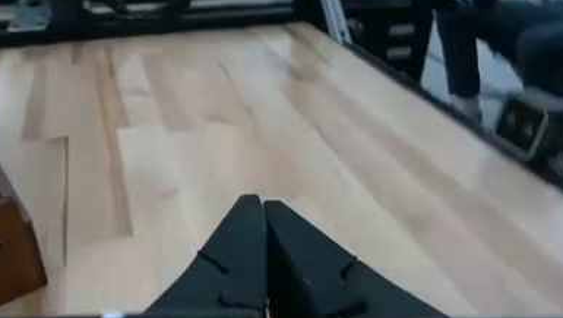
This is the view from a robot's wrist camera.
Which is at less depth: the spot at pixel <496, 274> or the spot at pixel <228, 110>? The spot at pixel <496, 274> is nearer the lens.
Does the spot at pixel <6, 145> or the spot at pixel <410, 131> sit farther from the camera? I'd go with the spot at pixel <410, 131>.
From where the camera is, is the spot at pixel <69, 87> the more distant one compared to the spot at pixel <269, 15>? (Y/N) N.
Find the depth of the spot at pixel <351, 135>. Depth: 448mm.
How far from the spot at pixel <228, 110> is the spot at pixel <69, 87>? I'd say 186mm.
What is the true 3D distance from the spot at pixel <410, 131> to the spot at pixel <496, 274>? Looks like 178mm.
